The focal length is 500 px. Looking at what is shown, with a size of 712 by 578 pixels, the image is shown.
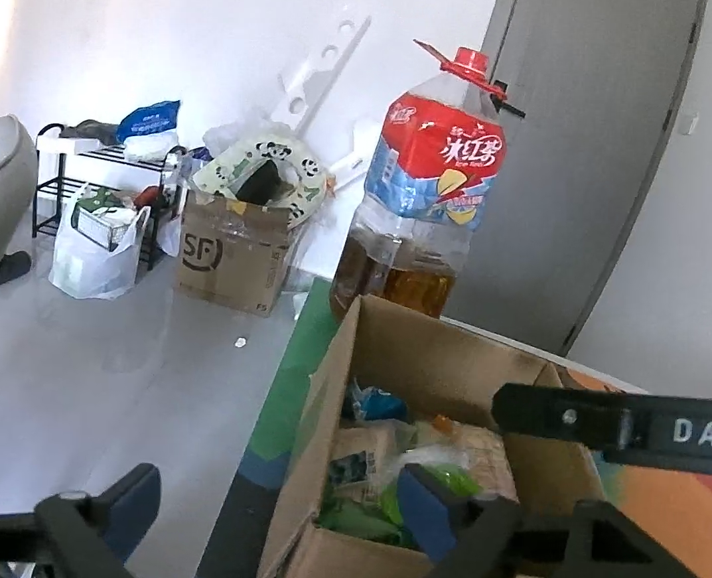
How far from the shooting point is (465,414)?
364mm

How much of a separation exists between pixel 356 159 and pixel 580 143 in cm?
92.1

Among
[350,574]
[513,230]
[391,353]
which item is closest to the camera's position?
[350,574]

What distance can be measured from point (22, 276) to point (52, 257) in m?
0.195

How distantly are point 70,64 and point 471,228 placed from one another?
2.074 meters

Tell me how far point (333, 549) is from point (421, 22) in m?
1.886

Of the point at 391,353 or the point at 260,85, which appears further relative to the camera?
the point at 260,85

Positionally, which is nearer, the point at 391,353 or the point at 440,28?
the point at 391,353

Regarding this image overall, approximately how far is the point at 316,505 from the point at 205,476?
1119mm

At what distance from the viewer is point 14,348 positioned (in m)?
1.268

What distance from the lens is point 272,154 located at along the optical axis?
5.143ft

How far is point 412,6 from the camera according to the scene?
5.389 feet

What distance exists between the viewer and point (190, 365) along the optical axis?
1492mm

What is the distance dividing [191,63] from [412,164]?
5.601 feet

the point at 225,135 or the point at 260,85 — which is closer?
the point at 225,135

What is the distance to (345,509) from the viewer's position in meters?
0.243

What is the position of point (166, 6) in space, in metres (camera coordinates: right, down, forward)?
(-0.699, -1.169, 1.648)

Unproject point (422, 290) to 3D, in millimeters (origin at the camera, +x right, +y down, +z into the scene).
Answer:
(63, 1, 470)

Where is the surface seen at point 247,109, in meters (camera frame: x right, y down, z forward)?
(-0.405, -0.718, 1.833)

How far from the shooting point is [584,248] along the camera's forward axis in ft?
6.493

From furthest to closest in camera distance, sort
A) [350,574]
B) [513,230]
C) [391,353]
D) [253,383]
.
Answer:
1. [513,230]
2. [253,383]
3. [391,353]
4. [350,574]

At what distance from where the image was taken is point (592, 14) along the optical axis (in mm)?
1585

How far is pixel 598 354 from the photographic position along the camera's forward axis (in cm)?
190.9
